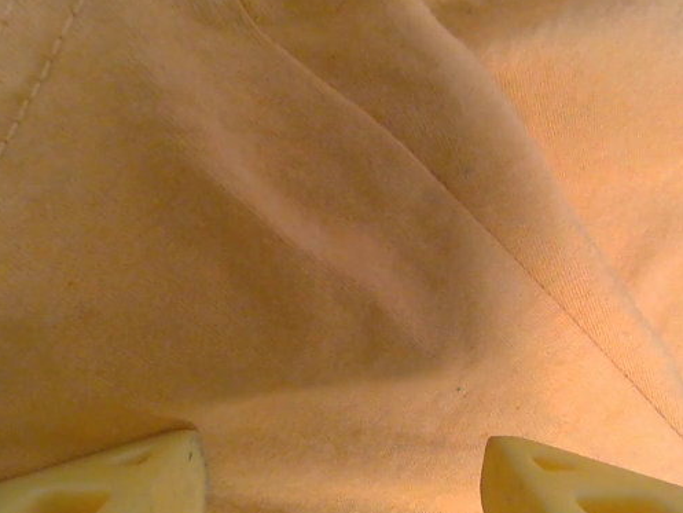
whether the cloth seen at (x=362, y=204) is farther from the viewer than the spot at (x=164, y=490)
Options: Yes | No
Yes
Tell me the distance from the viewpoint to the spot at (x=570, y=454).
Options: 8 cm | 4 cm | 1 cm | 2 cm
8 cm
I'd like the distance from the camera to the spot at (x=316, y=138).
Options: 10 cm | 20 cm
10 cm
Could you estimate how far the spot at (x=77, y=120) is from the camera?
Options: 16 cm | 8 cm | 4 cm
8 cm
Based on this photo, what's the distance between the spot at (x=186, y=282) and the cloth seen at (x=362, y=204)?
Options: 2 cm | 7 cm | 3 cm
3 cm
Distance of the spot at (x=271, y=319) from the lens?
Options: 2 cm | 1 cm | 4 cm | 9 cm
9 cm
What is the depth value of the spot at (x=234, y=83)?
Options: 9 cm | 6 cm
9 cm
